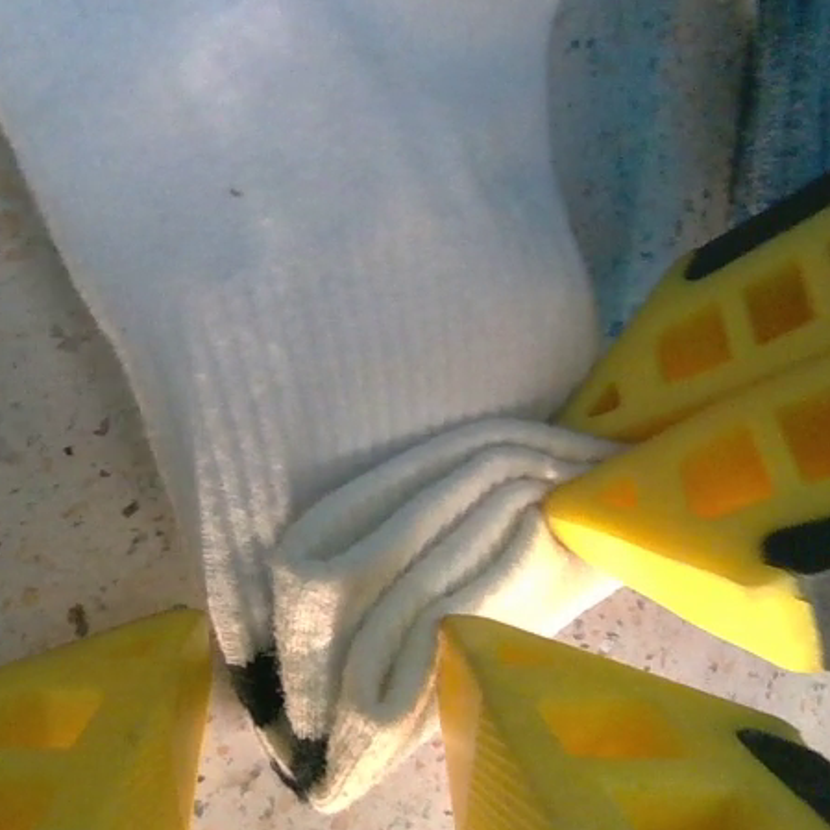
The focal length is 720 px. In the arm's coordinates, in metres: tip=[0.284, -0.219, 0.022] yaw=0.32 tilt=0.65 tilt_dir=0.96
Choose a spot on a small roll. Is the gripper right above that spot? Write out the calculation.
Small roll: pixel (359, 555)
Going straight down, the gripper lands at: (322, 651)
Offset right in the image ≈ 0.003 m
Offset up in the image ≈ 0.014 m
Image right, in the arm's axes = (cos(yaw), sin(yaw)) = (cos(0.32), sin(0.32)) = (0.949, 0.315)
Image up, in the arm's axes = (-sin(yaw), cos(yaw)) = (-0.315, 0.949)
Move = offset right · image right + offset up · image up = 0.003 · (0.949, 0.315) + 0.014 · (-0.315, 0.949) = (-0.002, 0.014) m
Goal = tip + move = (0.284, -0.219) + (-0.002, 0.014) = (0.282, -0.205) m
Length of the move = √((-0.002)² + 0.014²) = 0.014 m
Lined up (within 0.02 m)? 0.014 < 0.02, so yes
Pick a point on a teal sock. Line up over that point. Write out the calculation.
Teal sock: pixel (812, 56)
Going straight down, the gripper lands at: (322, 651)
Offset right in the image ≈ 0.108 m
Offset up in the image ≈ 0.092 m
Image right, in the arm's axes = (cos(yaw), sin(yaw)) = (cos(0.32), sin(0.32)) = (0.949, 0.315)
Image up, in the arm's axes = (-sin(yaw), cos(yaw)) = (-0.315, 0.949)
Move = offset right · image right + offset up · image up = 0.108 · (0.949, 0.315) + 0.092 · (-0.315, 0.949) = (0.074, 0.121) m
Goal = tip + move = (0.284, -0.219) + (0.074, 0.121) = (0.358, -0.098) m
Length of the move = √(0.074² + 0.121²) = 0.142 m
Lined up before the move (within 0.02 m)? 0.142 ≥ 0.02, so no
